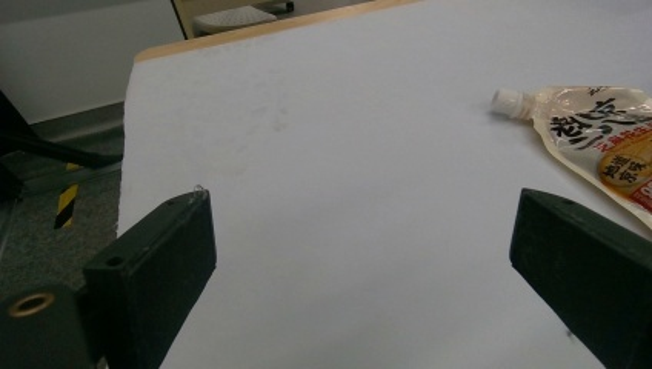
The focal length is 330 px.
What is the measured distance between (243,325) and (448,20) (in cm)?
39.2

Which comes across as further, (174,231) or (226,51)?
(226,51)

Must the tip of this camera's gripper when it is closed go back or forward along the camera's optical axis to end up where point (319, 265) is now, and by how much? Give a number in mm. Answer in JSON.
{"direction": "forward", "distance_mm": 69}

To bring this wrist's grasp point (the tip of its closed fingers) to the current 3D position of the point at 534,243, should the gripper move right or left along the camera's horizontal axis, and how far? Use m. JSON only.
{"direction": "right", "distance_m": 0.044}

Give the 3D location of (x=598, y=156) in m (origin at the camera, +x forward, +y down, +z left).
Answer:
(0.209, -0.018, -0.172)

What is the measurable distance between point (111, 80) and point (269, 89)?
125.8cm

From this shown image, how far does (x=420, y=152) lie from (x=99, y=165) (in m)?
1.26

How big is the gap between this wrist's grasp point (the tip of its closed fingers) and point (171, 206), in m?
0.06

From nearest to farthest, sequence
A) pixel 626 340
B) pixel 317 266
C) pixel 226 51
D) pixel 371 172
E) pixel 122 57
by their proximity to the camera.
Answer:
1. pixel 626 340
2. pixel 317 266
3. pixel 371 172
4. pixel 226 51
5. pixel 122 57

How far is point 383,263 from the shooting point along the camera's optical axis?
18.0cm

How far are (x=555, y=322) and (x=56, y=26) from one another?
1.50 metres

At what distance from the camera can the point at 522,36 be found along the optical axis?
1.158 ft

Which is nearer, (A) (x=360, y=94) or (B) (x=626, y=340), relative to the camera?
(B) (x=626, y=340)

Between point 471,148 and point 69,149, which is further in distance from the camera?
point 69,149

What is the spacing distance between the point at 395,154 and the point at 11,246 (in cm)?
121.3

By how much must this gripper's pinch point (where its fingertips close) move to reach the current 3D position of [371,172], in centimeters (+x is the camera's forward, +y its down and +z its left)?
(11.3, -1.5, -2.1)

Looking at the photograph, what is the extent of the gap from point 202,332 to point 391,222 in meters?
0.12

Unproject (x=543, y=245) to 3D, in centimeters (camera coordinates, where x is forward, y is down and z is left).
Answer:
(8.3, 1.5, -5.4)

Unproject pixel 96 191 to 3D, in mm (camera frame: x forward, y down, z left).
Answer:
(1087, 23, 756)

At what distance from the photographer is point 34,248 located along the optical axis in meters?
0.95

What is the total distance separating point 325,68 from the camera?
0.33 m

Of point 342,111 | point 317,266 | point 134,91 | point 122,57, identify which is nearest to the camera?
point 317,266

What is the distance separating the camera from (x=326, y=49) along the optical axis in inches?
14.09

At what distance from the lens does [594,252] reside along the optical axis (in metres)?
0.07

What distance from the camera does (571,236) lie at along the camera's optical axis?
75 mm

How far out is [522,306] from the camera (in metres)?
0.16

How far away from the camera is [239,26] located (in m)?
1.70
